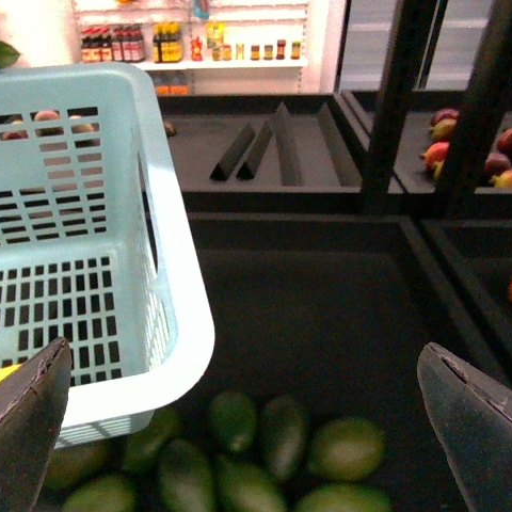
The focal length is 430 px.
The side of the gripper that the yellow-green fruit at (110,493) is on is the left.
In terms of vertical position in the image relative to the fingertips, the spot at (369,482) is further down.
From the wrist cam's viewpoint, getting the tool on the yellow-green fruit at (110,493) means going down.
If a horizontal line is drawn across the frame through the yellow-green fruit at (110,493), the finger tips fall above it.
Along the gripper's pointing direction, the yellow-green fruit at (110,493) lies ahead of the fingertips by 14.6 cm.
